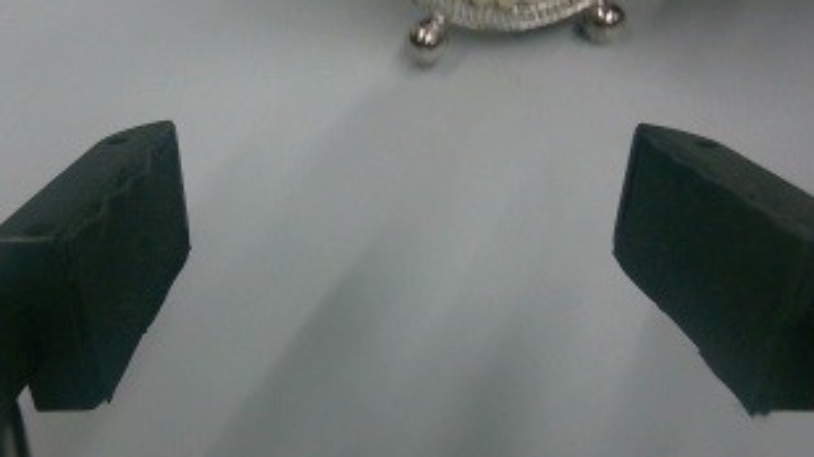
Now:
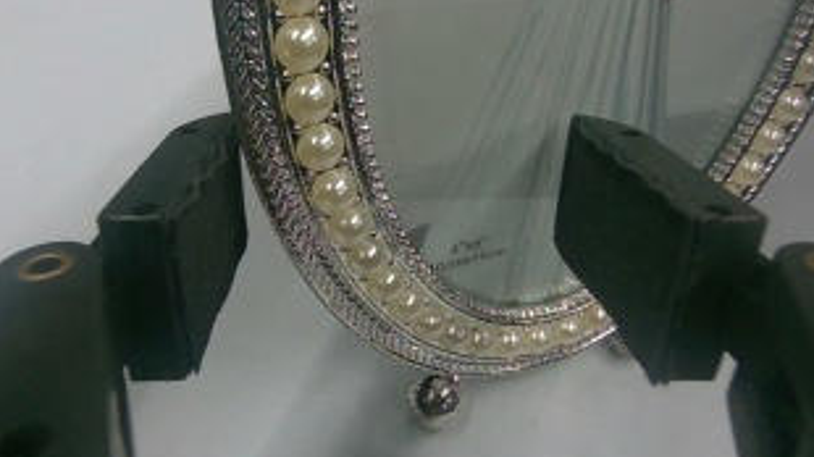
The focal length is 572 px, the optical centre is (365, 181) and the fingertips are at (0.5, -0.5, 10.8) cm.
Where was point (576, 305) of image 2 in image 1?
out of view
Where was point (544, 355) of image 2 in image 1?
[512, 8]
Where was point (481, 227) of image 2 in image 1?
out of view
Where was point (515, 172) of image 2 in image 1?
out of view
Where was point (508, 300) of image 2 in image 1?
out of view
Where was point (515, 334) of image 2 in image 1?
out of view
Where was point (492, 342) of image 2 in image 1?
out of view
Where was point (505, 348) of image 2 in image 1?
out of view
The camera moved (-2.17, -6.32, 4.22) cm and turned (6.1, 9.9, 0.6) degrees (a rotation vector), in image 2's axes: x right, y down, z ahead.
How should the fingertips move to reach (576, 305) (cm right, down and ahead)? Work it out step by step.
Match in image 1: out of view, so can't triangulate
Depth by eye ≈ 12.1 cm
Right of the camera = (x − centre x) × depth / focal length = (576 − 365) × 12.1 / 572 = 4.5 cm
Down from the camera = (y − centre y) × depth / focal length = (305 − 181) × 12.1 / 572 = 2.6 cm
Offset = (right, down, depth) − fingertips = (4.5, 2.6, 12.1) − (0.5, -0.5, 10.8) = (4.0, 3.1, 1.3) cm
Would the fingertips close on that exact spot? no
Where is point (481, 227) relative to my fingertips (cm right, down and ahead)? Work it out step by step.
Match in image 1: out of view, so can't triangulate
Depth by eye ≈ 10.5 cm
Right of the camera = (x − centre x) × depth / focal length = (481 − 365) × 10.5 / 572 = 2.1 cm
Down from the camera = (y − centre y) × depth / focal length = (227 − 181) × 10.5 / 572 = 0.8 cm
Offset = (right, down, depth) − fingertips = (2.1, 0.8, 10.5) − (0.5, -0.5, 10.8) = (1.6, 1.3, -0.3) cm
Would the fingertips close on that exact spot? maybe
